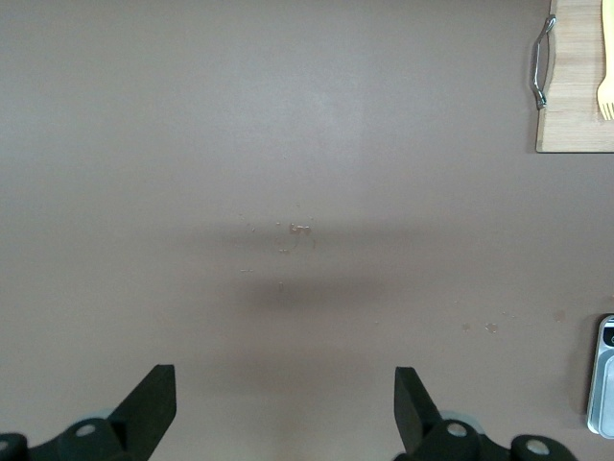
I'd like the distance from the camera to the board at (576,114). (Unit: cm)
50.9cm

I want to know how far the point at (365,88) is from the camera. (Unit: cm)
51.7cm

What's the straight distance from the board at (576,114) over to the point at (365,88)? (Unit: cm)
29.3cm

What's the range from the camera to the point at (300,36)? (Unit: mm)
505mm

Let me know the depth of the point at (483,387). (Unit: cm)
60.5cm

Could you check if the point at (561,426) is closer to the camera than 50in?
yes

